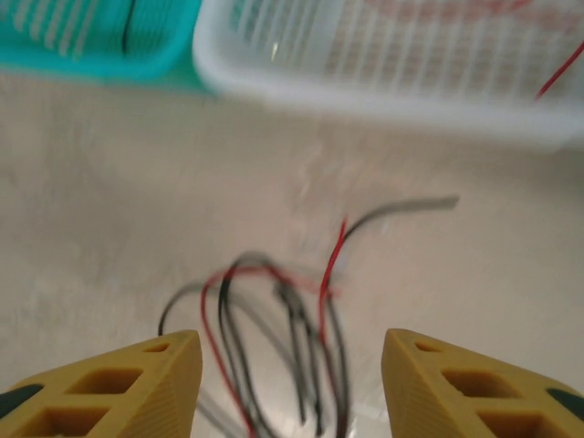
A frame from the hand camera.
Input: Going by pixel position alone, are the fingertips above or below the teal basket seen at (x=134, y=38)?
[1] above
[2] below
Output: [2] below
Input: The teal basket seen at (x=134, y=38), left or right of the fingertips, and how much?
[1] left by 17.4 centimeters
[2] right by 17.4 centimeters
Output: [1] left by 17.4 centimeters
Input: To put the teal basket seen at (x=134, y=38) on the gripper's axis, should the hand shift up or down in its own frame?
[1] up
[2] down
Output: [1] up
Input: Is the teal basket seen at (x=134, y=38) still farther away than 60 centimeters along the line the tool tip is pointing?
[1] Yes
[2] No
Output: [2] No
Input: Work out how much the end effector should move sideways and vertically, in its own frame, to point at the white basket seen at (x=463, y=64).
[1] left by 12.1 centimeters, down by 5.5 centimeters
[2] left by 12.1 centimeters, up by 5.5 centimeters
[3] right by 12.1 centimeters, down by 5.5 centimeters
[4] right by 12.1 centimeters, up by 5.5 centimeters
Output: [4] right by 12.1 centimeters, up by 5.5 centimeters
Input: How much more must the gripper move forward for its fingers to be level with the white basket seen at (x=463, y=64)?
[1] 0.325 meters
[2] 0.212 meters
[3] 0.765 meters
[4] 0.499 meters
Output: [2] 0.212 meters
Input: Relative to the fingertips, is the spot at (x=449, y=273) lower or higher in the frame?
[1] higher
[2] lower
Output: [1] higher
